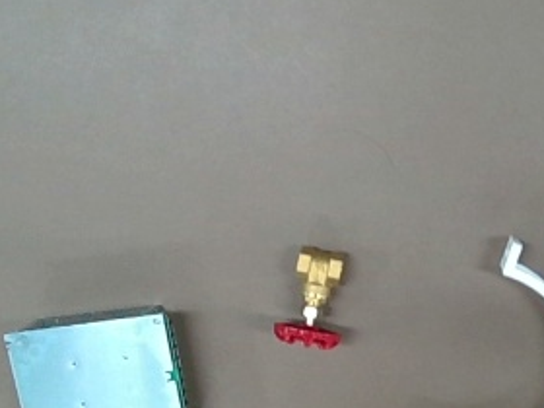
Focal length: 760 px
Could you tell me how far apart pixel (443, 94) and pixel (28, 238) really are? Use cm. 35.2 cm
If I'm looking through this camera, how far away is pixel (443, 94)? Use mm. 563 mm
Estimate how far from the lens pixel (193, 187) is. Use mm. 606 mm
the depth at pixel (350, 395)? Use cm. 60.5 cm
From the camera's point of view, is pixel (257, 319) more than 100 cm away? no
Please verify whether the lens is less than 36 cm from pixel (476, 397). no
